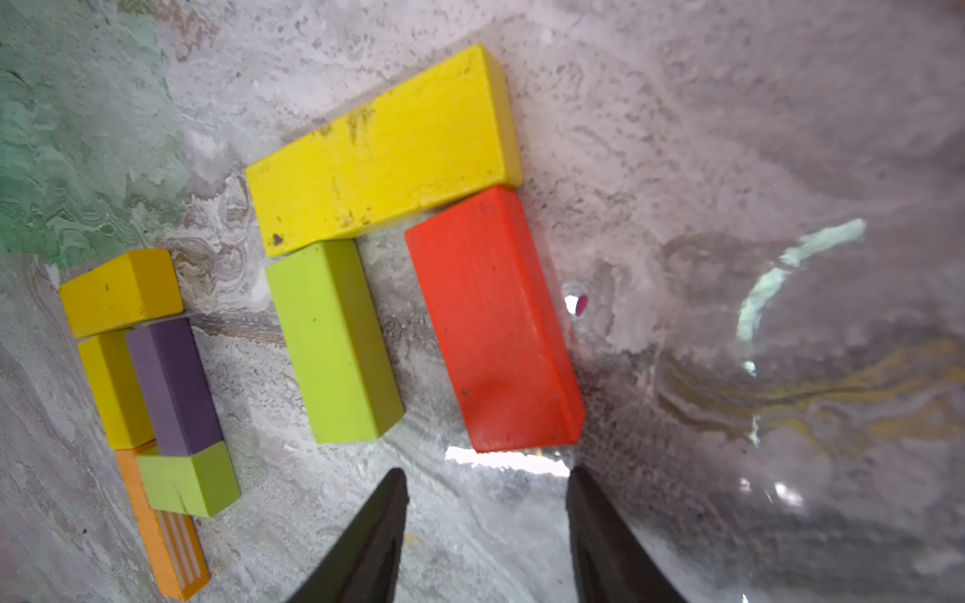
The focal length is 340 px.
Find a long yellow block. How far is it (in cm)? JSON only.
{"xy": [387, 152], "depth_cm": 8.8}
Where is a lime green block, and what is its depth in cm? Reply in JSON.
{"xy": [333, 339], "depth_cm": 10.7}
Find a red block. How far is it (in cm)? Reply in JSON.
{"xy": [496, 319], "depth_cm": 8.3}
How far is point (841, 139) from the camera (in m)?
0.064
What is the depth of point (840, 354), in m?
0.069
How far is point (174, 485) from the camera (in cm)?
17.0
